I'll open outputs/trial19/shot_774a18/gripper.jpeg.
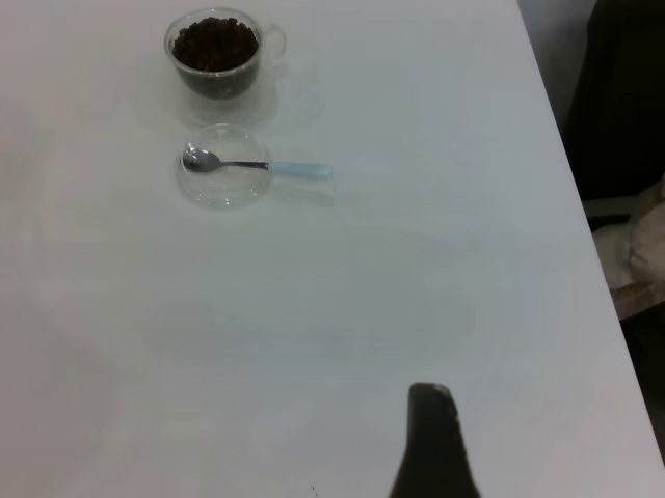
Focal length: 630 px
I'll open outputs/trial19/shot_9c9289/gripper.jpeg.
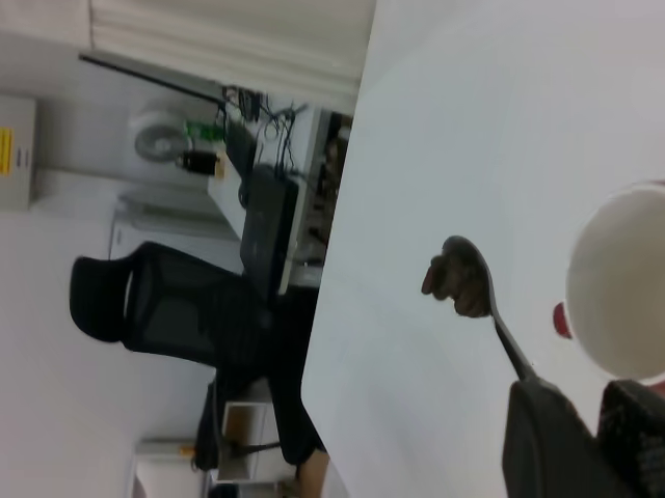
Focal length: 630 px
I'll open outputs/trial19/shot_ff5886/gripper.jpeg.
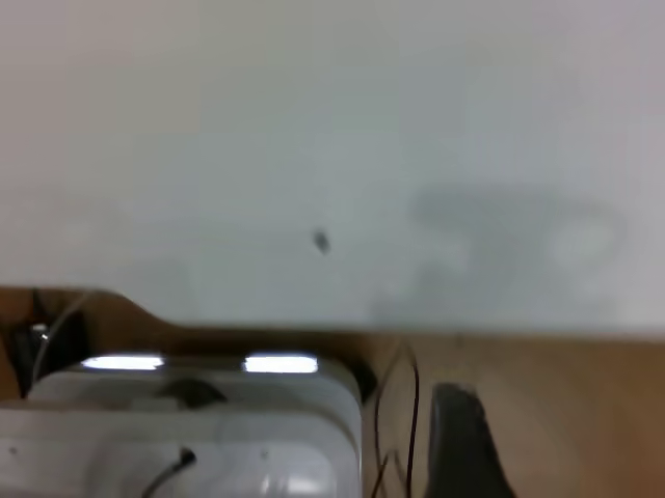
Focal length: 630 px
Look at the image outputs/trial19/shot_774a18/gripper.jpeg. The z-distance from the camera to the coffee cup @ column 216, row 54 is 22.0in.
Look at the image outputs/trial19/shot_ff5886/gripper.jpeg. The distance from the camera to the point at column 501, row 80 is 16.6in.
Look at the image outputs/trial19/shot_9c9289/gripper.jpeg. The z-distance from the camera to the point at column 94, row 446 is 137.6in.
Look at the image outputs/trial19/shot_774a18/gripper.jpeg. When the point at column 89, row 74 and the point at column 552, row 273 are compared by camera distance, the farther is the point at column 89, row 74.
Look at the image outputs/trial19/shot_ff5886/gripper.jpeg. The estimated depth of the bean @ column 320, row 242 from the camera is 17.3in.
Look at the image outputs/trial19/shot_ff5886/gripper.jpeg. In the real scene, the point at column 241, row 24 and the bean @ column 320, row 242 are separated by 6.2in, point to point.
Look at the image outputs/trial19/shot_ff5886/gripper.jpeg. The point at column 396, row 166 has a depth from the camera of 16.9in.
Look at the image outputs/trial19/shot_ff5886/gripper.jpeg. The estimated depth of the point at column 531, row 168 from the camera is 16.7in.
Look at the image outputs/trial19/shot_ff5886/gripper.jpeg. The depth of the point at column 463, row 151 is 16.8in.
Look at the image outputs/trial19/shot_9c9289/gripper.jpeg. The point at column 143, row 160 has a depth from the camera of 116.8in.
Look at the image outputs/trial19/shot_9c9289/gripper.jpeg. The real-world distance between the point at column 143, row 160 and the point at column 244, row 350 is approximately 46.3in.
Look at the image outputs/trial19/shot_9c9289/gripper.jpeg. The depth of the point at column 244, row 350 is 90.4in.
